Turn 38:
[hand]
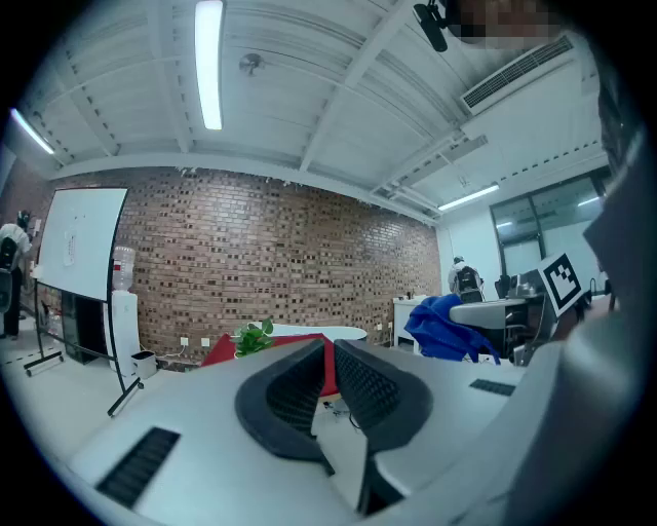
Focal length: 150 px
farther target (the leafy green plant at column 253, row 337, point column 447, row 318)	the leafy green plant at column 253, row 337
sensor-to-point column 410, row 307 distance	2.65 m
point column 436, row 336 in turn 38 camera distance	0.19 m
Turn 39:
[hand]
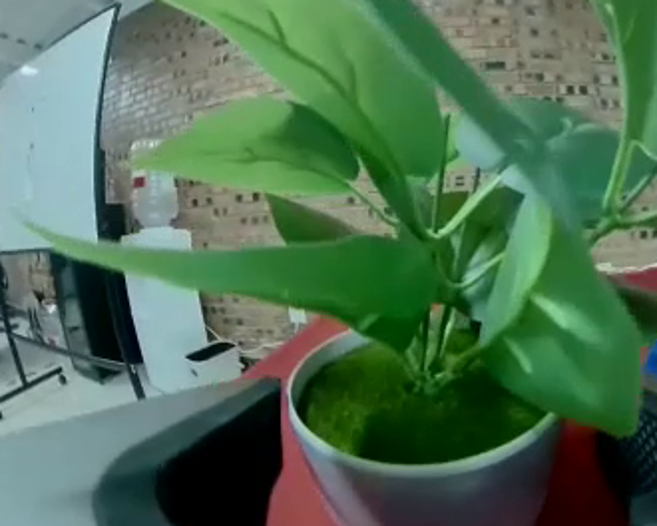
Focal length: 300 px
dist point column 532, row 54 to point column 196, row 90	2.18 m
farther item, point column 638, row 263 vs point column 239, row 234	point column 239, row 234
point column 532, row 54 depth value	1.14 m
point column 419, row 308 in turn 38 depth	0.24 m
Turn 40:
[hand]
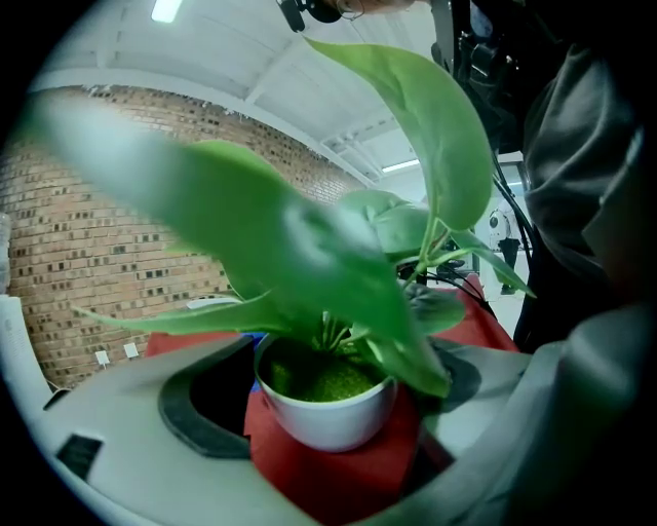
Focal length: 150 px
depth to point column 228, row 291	1.32 m
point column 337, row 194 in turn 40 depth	2.96 m
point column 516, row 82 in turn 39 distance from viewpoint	1.20 m
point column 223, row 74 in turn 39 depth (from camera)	1.91 m
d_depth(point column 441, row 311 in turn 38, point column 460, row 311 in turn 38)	0.03 m
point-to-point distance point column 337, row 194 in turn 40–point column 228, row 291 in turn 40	2.56 m
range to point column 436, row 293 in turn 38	3.78 m
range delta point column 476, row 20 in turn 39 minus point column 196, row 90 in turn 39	-0.79 m
